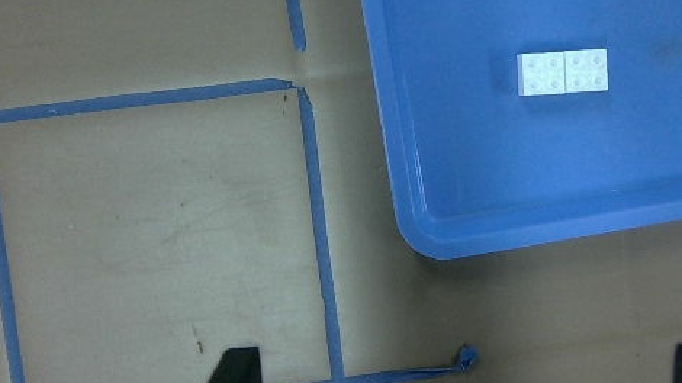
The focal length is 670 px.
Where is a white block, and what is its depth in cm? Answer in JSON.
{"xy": [541, 73], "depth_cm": 51.2}
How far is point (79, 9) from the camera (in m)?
0.507
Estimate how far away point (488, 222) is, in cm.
52.0
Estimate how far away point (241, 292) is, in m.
0.521
